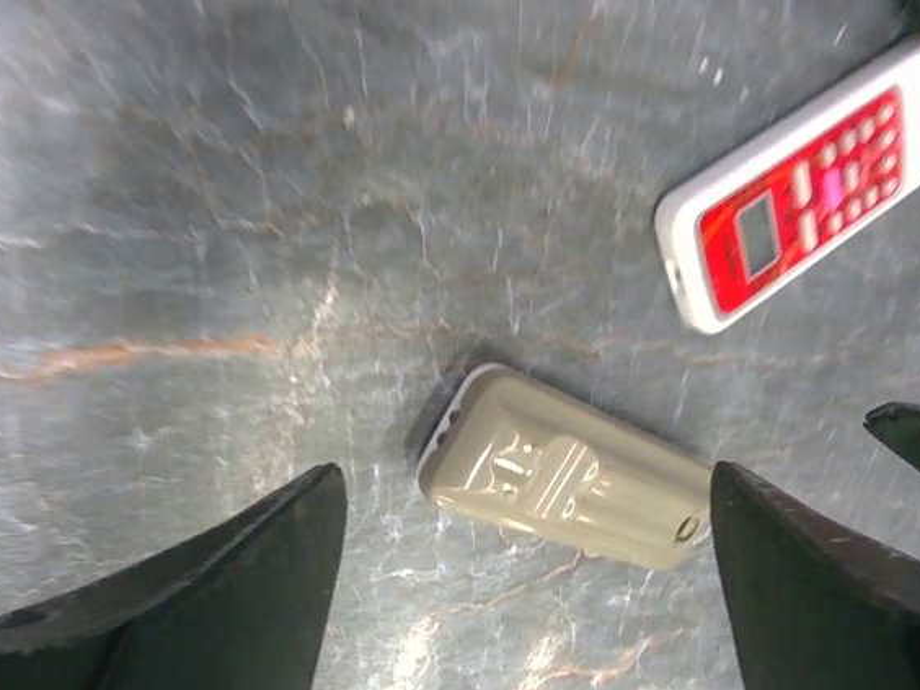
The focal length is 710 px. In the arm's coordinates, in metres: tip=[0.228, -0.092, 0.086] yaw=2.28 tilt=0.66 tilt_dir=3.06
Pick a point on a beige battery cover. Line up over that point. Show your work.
Beige battery cover: pixel (535, 465)
Where the gripper would land: (399, 359)
Offset right in the picture ≈ 0.035 m
Offset up in the picture ≈ -0.035 m
Picture right, in the arm's axes = (cos(yaw), sin(yaw)) = (cos(2.28), sin(2.28)) = (-0.651, 0.759)
Picture up, in the arm's axes = (-sin(yaw), cos(yaw)) = (-0.759, -0.651)
Move = offset right × picture right + offset up × picture up = 0.035 × (-0.651, 0.759) + (-0.035) × (-0.759, -0.651) = (0.004, 0.049) m
Goal = tip + move = (0.228, -0.092) + (0.004, 0.049) = (0.232, -0.043) m
Distance to move = √(0.004² + 0.049²) = 0.049 m
Lined up already (within 0.02 m)? 0.049 ≥ 0.02, so no
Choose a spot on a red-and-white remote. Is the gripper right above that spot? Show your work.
Red-and-white remote: pixel (751, 221)
Where the gripper would land: (399, 359)
Offset right in the picture ≈ 0.120 m
Offset up in the picture ≈ 0.033 m
Picture right, in the arm's axes = (cos(yaw), sin(yaw)) = (cos(2.28), sin(2.28)) = (-0.651, 0.759)
Picture up, in the arm's axes = (-sin(yaw), cos(yaw)) = (-0.759, -0.651)
Move = offset right × picture right + offset up × picture up = 0.120 × (-0.651, 0.759) + 0.033 × (-0.759, -0.651) = (-0.103, 0.070) m
Goal = tip + move = (0.228, -0.092) + (-0.103, 0.070) = (0.125, -0.022) m
Distance to move = √((-0.103)² + 0.070²) = 0.125 m
Lined up (within 0.02 m)? 0.125 ≥ 0.02, so no
